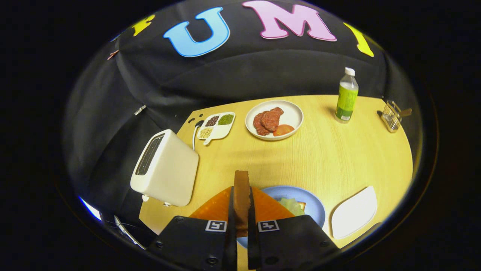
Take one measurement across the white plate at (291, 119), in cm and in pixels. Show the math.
Real size ≈ 20.5 cm
Edges: (245, 120), (303, 120)
Size in pixels = 303 - 245 = 58 px
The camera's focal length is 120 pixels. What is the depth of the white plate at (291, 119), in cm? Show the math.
Depth = focal length * real size / size in pixels = 120 * 20.5 / 58 = 42.4 cm
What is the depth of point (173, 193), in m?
0.249
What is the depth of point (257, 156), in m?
0.354
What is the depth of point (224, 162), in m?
0.373
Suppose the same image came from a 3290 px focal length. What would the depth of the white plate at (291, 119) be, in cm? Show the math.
Depth = focal length * real size / size in pixels = 3290 * 20.5 / 58 = 1162.8 cm
